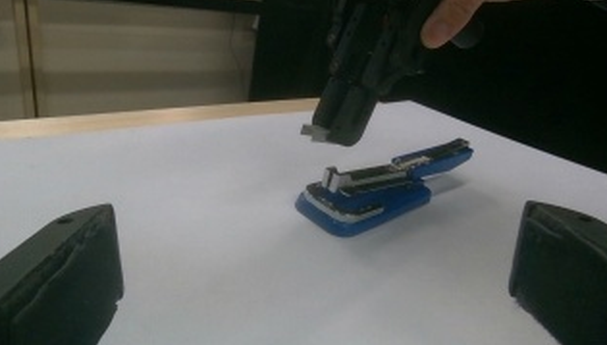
depth from camera for point (488, 243) ~0.349 m
Figure out the depth difference between point (255, 70) and the closer staple strip seen at (313, 133) ~1.307 m
I need the actual distance from point (559, 176) to the stapler seen at (376, 197), not the on-screen one. ~0.326 m
For this image, determine the depth of the stapler seen at (376, 197). ~0.346 m
What distance separates point (324, 139) from the staple strip seen at (313, 133)? ~0.009 m
Not the pixel distance, the real one: how far is point (255, 70) from point (60, 243)? ~1.585 m
What's the distance to point (60, 243) from the camera position? ~0.068 m
Let me know the depth of point (305, 37). ~1.446 m
